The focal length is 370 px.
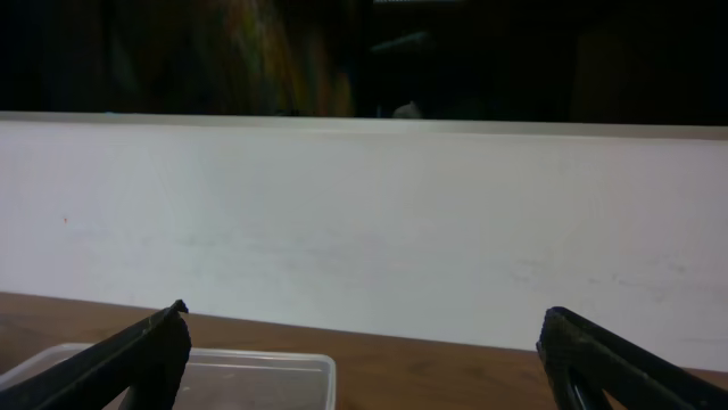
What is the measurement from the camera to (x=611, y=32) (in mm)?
604

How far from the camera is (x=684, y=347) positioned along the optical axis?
580 mm

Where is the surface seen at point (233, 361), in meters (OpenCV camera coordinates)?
(-0.140, 0.174, 0.404)

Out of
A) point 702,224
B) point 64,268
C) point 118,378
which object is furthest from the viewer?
point 64,268

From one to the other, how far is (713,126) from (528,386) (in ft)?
1.581

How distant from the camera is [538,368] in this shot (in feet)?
1.851

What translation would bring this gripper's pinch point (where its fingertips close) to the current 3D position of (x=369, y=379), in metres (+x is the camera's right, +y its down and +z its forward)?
(0.012, 0.217, 0.430)

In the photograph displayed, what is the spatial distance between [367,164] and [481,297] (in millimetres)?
292

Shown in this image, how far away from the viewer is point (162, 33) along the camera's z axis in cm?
72.5

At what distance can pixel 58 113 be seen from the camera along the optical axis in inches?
28.62

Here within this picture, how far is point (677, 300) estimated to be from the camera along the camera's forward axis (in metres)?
0.573

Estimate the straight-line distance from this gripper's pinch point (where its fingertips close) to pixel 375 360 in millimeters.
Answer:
520

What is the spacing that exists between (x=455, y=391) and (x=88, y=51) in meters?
0.930

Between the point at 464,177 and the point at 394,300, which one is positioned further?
the point at 394,300

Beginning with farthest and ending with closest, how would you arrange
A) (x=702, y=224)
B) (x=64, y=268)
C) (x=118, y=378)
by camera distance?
(x=64, y=268) > (x=702, y=224) > (x=118, y=378)

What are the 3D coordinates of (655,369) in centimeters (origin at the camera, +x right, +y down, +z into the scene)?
(5.1, 2.9, 6.3)

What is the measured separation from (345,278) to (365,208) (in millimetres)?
128

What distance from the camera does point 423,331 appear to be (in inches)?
25.06

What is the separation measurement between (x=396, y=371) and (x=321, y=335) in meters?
0.158

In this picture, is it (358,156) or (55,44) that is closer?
(358,156)

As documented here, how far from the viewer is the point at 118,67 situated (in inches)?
29.35

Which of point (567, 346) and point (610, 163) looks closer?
point (567, 346)

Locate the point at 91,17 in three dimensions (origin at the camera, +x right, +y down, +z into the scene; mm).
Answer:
(-547, -378, 743)

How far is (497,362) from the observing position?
574mm

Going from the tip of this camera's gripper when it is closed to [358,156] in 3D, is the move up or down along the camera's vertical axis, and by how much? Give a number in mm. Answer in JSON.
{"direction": "up", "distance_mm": 112}

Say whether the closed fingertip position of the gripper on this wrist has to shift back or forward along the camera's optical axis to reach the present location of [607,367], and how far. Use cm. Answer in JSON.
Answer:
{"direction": "back", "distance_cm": 2.7}

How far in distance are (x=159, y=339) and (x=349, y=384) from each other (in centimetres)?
48.1
